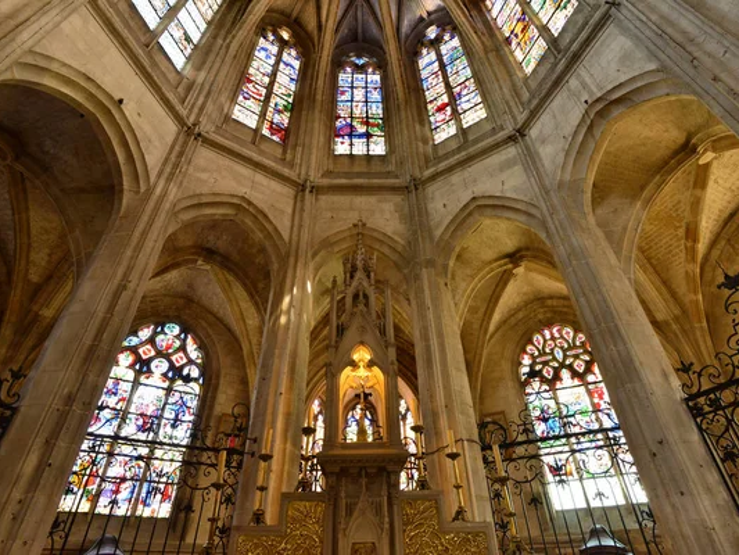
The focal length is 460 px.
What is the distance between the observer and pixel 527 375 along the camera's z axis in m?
12.6

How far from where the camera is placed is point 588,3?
7.66m

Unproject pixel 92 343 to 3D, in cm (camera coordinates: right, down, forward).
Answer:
(-343, 81, 570)

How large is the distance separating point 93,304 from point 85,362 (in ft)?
2.75

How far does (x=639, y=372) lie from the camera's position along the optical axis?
5.58 meters

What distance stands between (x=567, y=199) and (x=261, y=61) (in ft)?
29.9

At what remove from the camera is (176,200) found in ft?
26.3

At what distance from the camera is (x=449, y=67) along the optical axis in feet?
42.7

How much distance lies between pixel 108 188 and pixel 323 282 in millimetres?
4806

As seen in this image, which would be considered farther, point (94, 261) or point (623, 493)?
point (623, 493)

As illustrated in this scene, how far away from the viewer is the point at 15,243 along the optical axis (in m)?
9.76

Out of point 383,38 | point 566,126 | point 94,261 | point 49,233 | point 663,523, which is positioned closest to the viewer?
point 663,523

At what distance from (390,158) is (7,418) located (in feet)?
30.1

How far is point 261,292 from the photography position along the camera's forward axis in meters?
10.8

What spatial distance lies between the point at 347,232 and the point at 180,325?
20.3 feet

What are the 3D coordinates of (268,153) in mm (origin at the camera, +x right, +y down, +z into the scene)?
(-2333, -2860, 10638)

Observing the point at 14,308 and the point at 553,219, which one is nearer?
the point at 553,219

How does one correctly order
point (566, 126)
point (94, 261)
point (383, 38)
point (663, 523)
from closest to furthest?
point (663, 523), point (94, 261), point (566, 126), point (383, 38)

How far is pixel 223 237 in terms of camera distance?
34.5ft

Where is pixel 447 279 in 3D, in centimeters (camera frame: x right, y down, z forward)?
(152, 4, 907)

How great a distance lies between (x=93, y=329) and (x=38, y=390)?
2.95 ft

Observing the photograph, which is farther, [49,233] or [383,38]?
[383,38]

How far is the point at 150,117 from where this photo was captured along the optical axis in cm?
800
